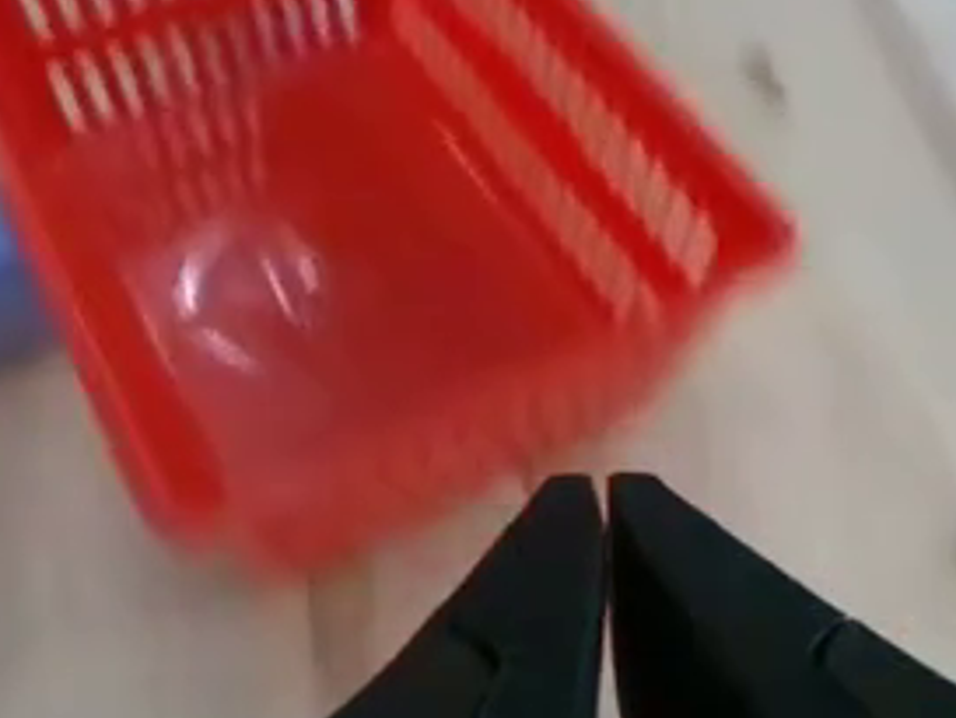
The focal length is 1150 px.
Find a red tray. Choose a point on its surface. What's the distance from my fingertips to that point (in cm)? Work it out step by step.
Where the fingertips would meet: at (627, 534), depth ≈ 10.9 cm
Red tray: at (386, 215), depth ≈ 26.1 cm
Ahead = object depth - fingertip depth = 26.1 - 10.9 = 15.2 cm
Right of the fingertips ≈ -4.0 cm
Down from the fingertips ≈ -4.7 cm
Straight-line distance = √(ahead² + right² + down²) = √(15.2² + (-4.0)² + (-4.7)²) = 16.4 cm
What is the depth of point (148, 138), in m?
0.270
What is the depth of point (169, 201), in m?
0.261
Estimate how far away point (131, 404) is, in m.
0.172
